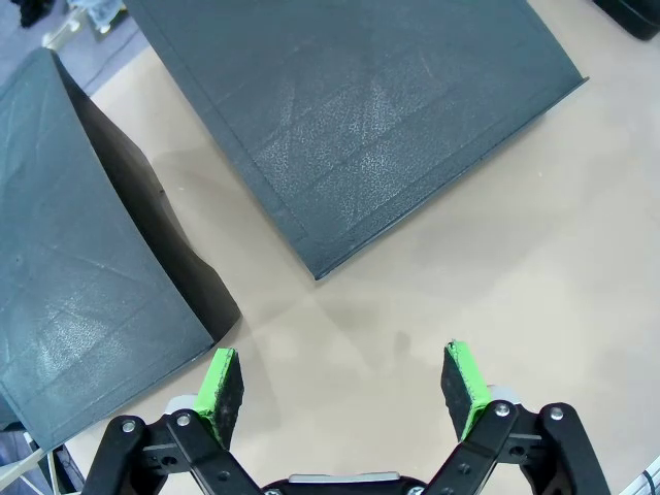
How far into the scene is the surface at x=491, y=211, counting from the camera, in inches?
9 in
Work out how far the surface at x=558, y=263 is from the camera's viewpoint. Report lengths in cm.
23 cm
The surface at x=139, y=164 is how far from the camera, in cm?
26 cm
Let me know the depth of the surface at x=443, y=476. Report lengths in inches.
3 in
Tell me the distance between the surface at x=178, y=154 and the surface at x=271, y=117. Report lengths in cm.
13 cm
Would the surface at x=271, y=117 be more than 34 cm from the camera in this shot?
no
